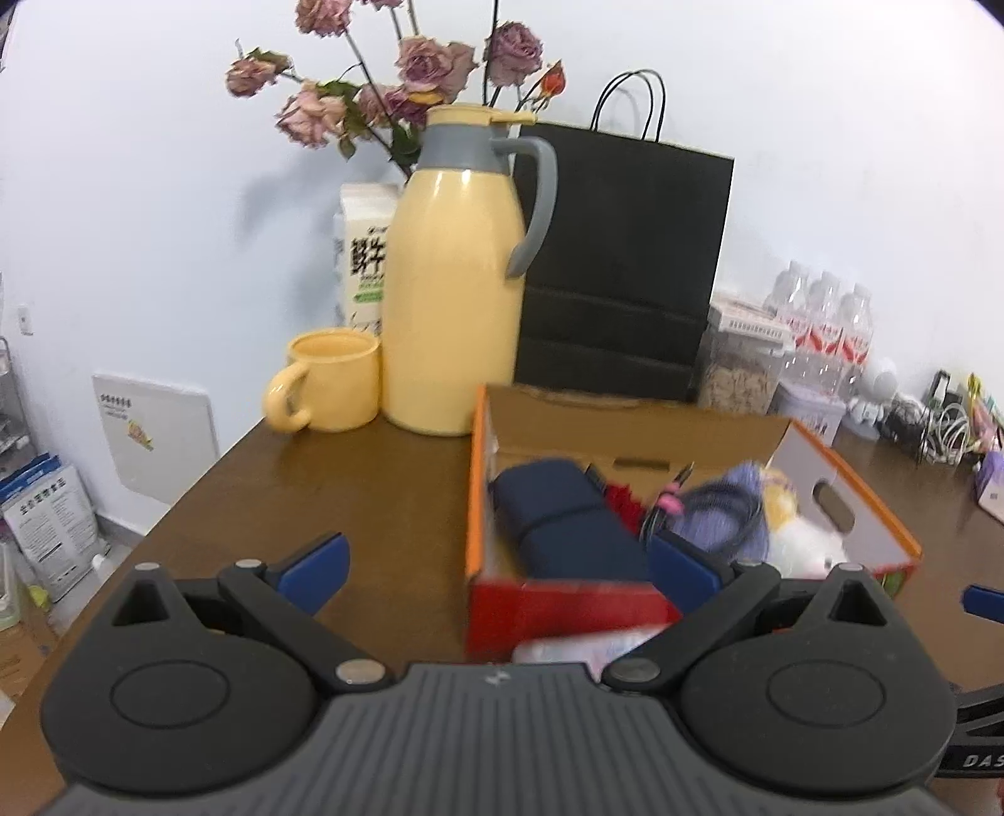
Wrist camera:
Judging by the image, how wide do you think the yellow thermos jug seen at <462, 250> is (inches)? I'd put it at 5 in.
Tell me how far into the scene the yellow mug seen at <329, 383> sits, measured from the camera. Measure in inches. 17 in.
